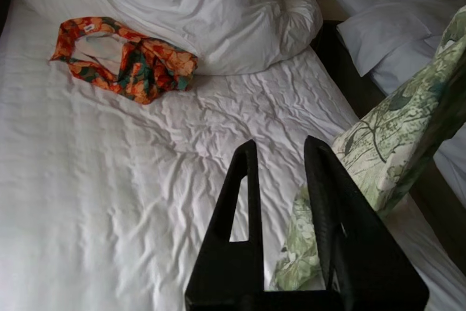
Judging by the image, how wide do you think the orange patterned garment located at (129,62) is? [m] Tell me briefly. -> 0.205 m wide.
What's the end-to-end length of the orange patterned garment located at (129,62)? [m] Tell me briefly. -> Maybe 0.448 m.
